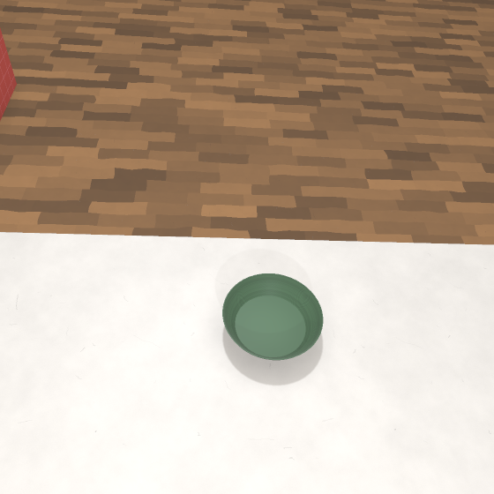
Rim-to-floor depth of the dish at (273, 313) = 2.7 centimeters
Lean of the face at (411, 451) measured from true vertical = 90°
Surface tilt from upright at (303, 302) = 33°
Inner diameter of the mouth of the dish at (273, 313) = 12.4 centimeters
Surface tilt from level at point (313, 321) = 57°
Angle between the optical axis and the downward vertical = 40°
